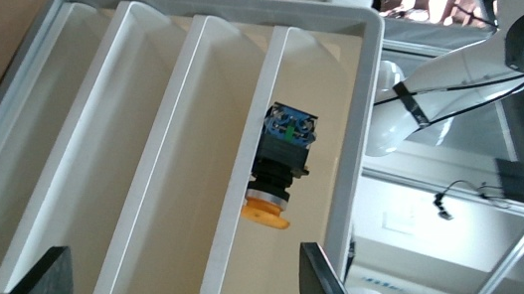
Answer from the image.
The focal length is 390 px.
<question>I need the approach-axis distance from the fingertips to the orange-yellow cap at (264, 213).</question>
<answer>0.077 m along the approach axis.</answer>
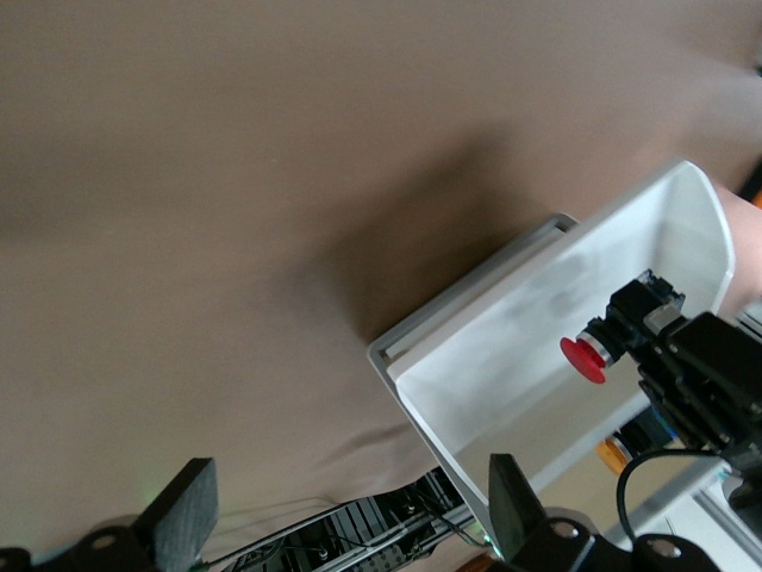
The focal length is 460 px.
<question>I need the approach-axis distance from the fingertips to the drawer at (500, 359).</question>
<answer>0.297 m along the approach axis.</answer>
